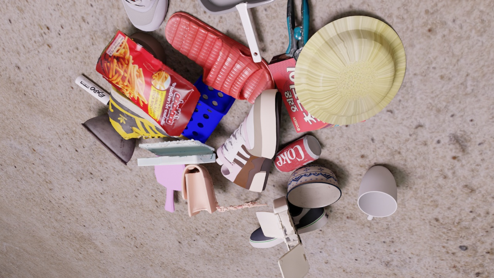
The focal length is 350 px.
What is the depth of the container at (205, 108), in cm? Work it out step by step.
Edge pixels: (217, 90), (184, 136)
Actual size ≈ 11.9 cm
Apparent size = √((217 − 184)² + (136 − 90)²) = 57 px
Depth = focal length × actual size / apparent size = 350 × 11.9 / 57 = 73.1 cm
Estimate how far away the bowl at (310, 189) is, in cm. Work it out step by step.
Edge pixels: (287, 191), (341, 191)
Actual size ≈ 11.8 cm
Apparent size = 341 − 287 = 54 px
Depth = focal length × actual size / apparent size = 350 × 11.8 / 54 = 76.5 cm
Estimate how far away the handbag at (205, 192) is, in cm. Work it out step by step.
Edge pixels: (188, 215), (266, 204)
Actual size ≈ 18.8 cm
Apparent size = √((266 − 188)² + (215 − 204)²) = 79 px
Depth = focal length × actual size / apparent size = 350 × 18.8 / 79 = 83.3 cm
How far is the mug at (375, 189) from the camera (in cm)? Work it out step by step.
Edge pixels: (378, 165), (378, 217)
Actual size ≈ 10.7 cm
Apparent size = 217 − 165 = 52 px
Depth = focal length × actual size / apparent size = 350 × 10.7 / 52 = 72.0 cm
